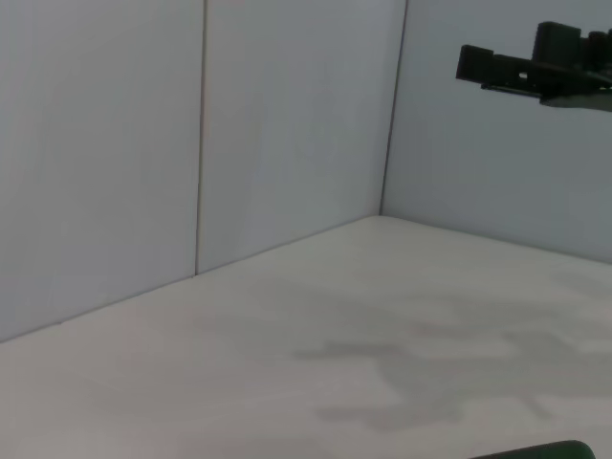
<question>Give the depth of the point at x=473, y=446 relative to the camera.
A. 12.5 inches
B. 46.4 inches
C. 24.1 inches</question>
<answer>A</answer>
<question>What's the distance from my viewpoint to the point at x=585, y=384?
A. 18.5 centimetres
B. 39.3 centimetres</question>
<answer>B</answer>
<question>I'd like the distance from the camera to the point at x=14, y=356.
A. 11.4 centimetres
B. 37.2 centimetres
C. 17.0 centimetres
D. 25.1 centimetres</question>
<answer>B</answer>
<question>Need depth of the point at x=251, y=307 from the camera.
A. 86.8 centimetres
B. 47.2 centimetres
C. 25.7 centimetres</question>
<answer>B</answer>
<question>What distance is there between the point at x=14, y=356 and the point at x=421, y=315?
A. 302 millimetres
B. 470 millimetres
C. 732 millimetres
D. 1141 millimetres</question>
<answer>A</answer>
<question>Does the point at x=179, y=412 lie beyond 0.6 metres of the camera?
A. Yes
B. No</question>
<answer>B</answer>
